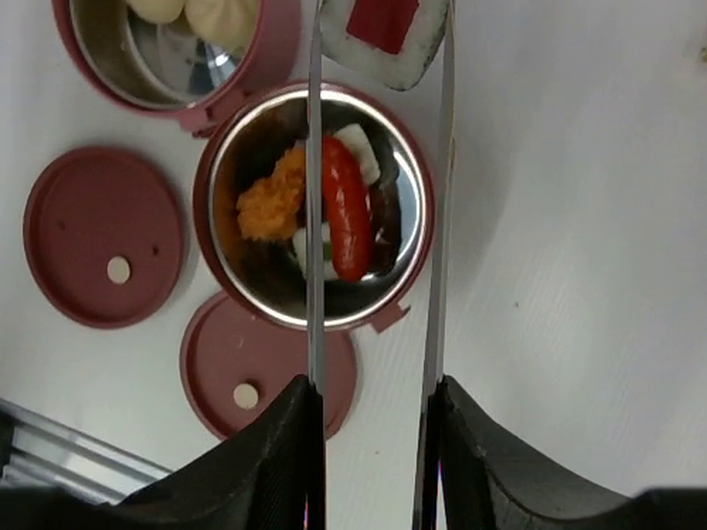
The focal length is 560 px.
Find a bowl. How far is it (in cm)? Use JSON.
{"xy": [157, 70], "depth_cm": 40.1}
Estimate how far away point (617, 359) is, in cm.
39.2
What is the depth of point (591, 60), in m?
0.353
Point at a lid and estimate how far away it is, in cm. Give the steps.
Pixel: (104, 221)
Opposite edges: (104, 148), (104, 328)
Apparent span = 328 − 148 = 180 px
Physical span ≈ 14.2 cm
Depth = focal length × physical span / apparent span = 560 × 14.2 / 180 = 44.2 cm
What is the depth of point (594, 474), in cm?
41.3
